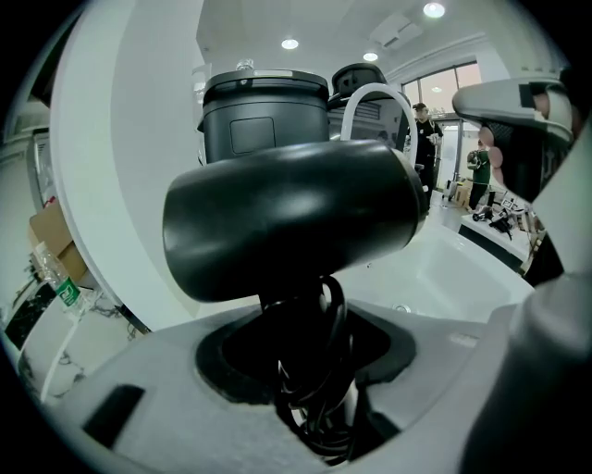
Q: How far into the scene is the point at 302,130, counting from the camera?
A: 468 millimeters
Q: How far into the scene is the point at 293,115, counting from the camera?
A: 433 millimeters
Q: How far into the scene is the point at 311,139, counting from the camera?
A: 496 millimeters
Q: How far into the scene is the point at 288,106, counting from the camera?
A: 410 millimeters
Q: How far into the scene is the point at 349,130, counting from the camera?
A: 193 millimeters
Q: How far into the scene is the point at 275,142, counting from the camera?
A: 458 millimeters
